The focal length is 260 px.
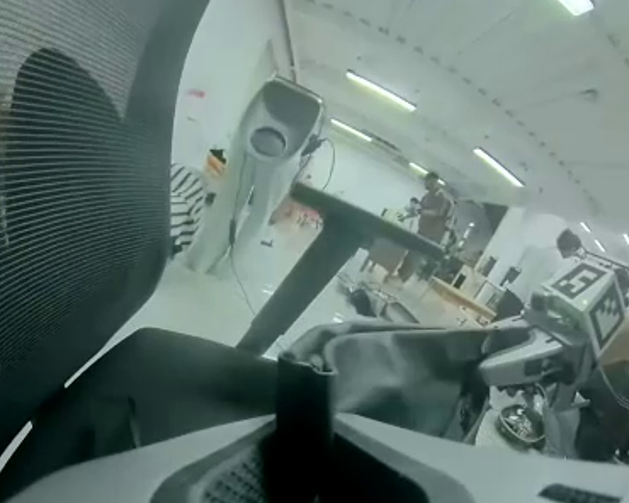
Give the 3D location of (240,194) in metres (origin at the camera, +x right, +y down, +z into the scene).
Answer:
(-0.402, -0.319, 1.385)

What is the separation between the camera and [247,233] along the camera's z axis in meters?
1.53

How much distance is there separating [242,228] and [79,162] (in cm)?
139.0

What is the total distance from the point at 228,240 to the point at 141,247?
1.29m

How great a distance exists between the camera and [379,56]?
3.42 metres

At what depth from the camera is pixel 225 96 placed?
2.83 meters

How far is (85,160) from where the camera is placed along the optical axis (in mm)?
166

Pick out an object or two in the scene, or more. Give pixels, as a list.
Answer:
- dark strap (306, 429)

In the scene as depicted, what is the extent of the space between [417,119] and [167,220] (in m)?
5.84

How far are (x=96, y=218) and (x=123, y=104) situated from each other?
0.354 feet

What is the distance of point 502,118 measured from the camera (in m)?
3.25

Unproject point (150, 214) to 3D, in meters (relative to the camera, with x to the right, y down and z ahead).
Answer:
(-0.195, -0.049, 0.278)

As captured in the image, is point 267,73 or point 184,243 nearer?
point 184,243

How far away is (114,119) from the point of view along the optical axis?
18.5cm

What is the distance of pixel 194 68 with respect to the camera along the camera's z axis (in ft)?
6.21

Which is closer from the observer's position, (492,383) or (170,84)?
(492,383)

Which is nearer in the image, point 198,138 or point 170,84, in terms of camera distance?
point 170,84

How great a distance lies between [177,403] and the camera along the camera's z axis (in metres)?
0.26
